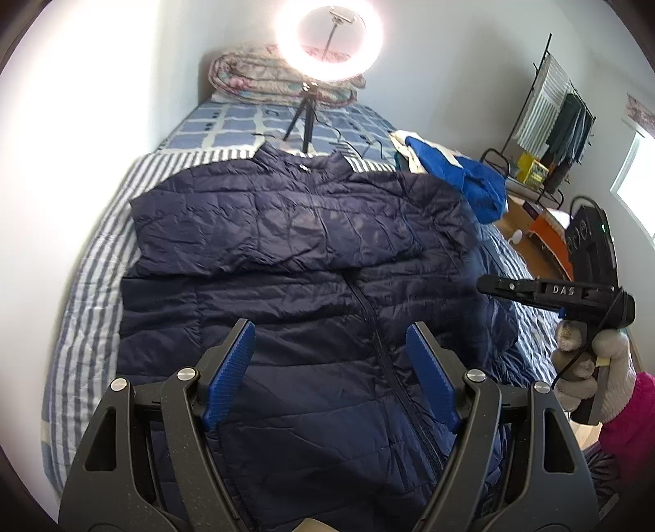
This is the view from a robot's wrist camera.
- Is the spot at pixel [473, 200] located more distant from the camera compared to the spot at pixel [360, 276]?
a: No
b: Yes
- b
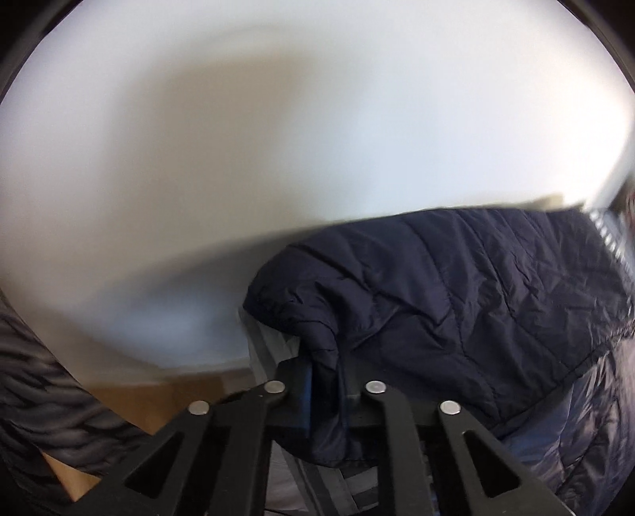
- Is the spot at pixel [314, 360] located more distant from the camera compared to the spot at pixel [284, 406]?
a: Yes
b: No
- a
